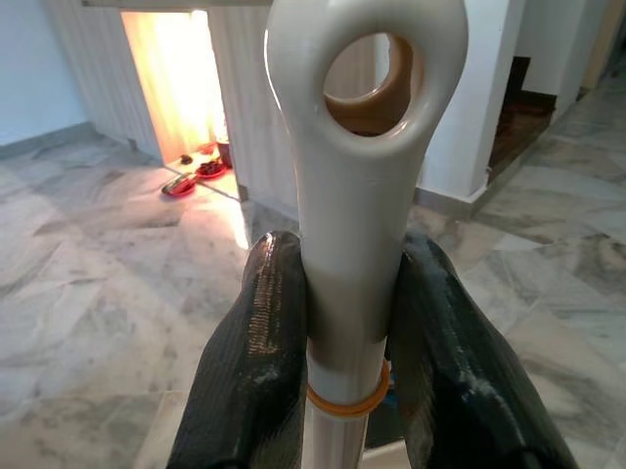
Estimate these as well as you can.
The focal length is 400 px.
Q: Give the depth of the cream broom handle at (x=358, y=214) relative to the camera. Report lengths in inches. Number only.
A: 2.7
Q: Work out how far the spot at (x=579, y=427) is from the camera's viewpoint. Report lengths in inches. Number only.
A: 34.0
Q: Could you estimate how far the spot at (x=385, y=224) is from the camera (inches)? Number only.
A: 2.8
